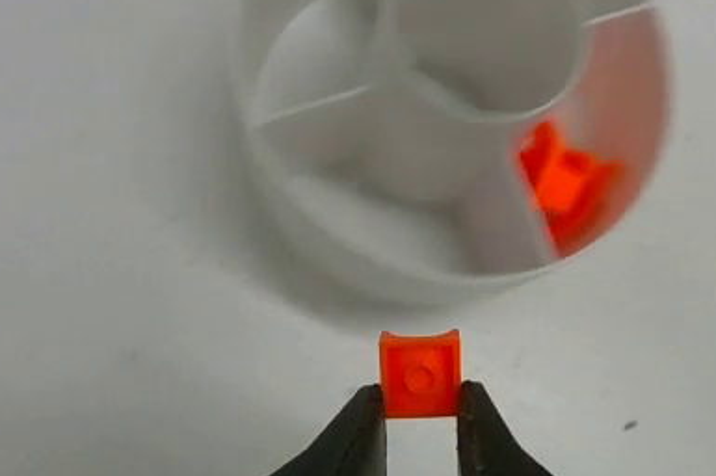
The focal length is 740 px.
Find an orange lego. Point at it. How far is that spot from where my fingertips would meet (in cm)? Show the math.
Where the fingertips would meet: pixel (424, 401), depth ≈ 14.9 cm
Orange lego: pixel (419, 365), depth ≈ 14.0 cm
Forward = object depth − fingertip depth = 14.0 − 14.9 = -0.9 cm
Right of the fingertips ≈ -0.1 cm
Down from the fingertips ≈ -0.8 cm
Straight-line distance = √(forward² + right² + down²) = √((-0.9)² + (-0.1)² + (-0.8)²) = 1.2 cm
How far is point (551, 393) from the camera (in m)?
0.33
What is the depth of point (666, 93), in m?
0.26
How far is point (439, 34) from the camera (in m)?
0.27
